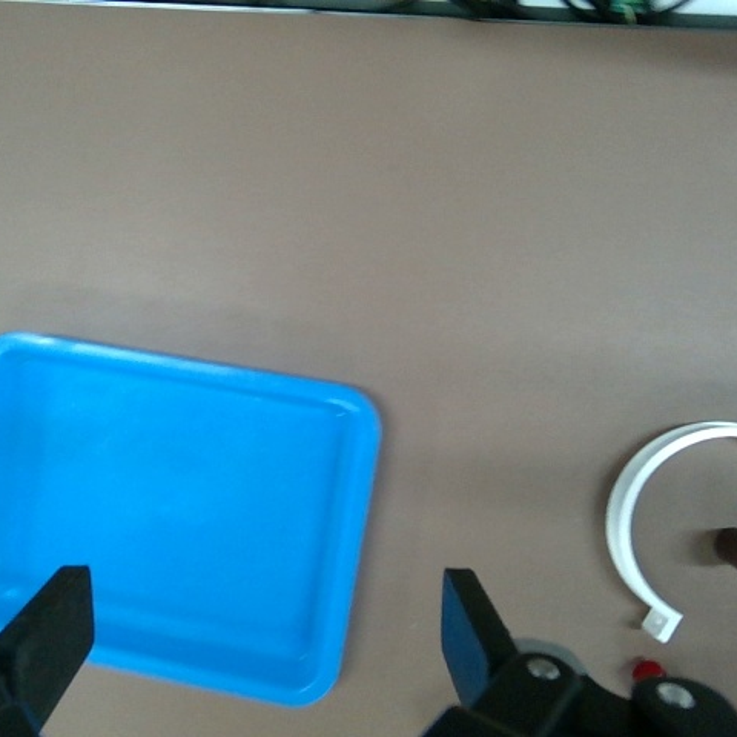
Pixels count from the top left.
What's the straight-line gap from fingertip to the blue tray at pixel 209,484?
Answer:
about 34.7 centimetres
